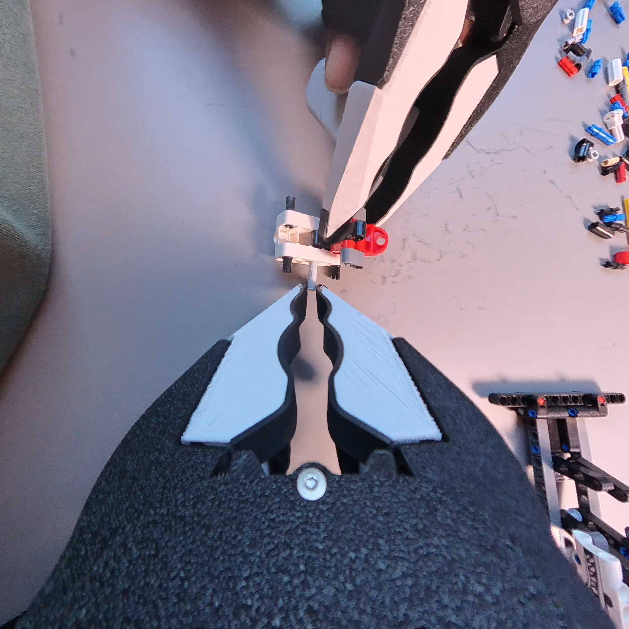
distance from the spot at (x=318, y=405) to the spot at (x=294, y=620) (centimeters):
11.9
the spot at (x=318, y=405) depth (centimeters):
15.6
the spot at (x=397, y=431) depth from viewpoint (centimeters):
6.6
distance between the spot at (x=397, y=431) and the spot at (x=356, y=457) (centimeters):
1.7
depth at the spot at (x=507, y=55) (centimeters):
12.0
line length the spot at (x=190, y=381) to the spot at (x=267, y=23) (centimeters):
21.6
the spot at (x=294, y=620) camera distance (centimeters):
3.7
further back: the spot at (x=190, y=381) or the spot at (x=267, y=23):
spot at (x=267, y=23)
